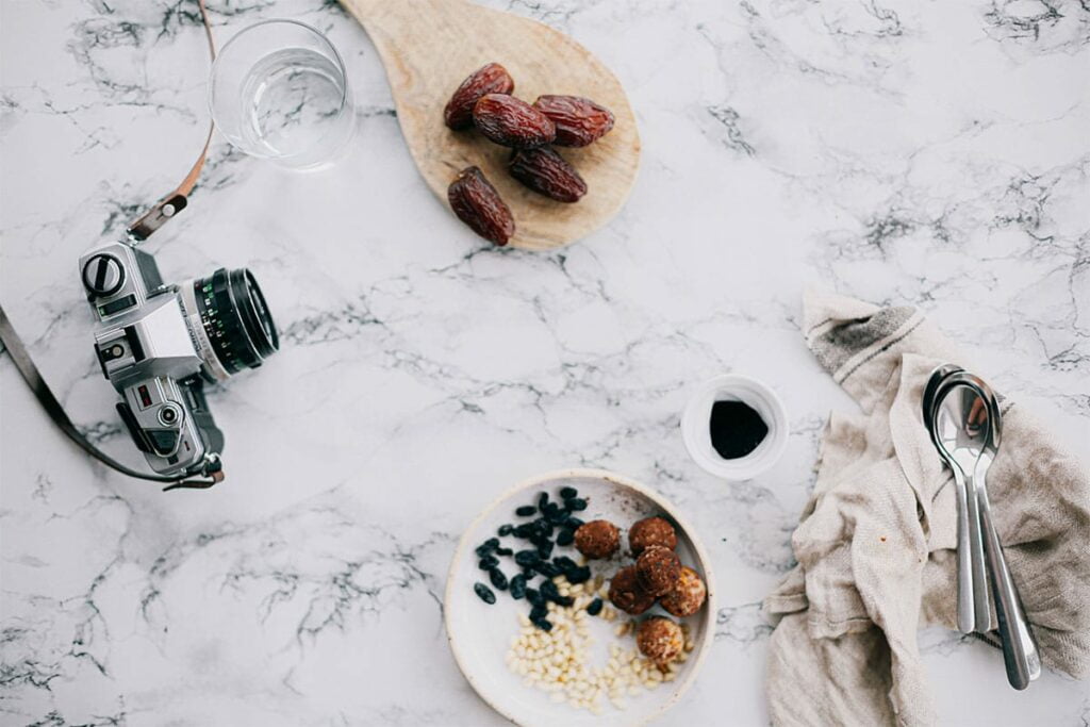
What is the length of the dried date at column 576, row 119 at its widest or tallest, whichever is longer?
It's 46 millimeters long.
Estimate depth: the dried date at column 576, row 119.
Its depth is about 699 millimeters.
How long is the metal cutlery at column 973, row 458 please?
It's 194 millimeters long.
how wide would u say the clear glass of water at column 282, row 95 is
Maybe 86 millimeters.
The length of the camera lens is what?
I'd say 59 millimeters.
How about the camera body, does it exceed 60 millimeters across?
yes
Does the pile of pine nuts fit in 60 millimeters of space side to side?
no
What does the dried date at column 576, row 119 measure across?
About 29 millimeters.
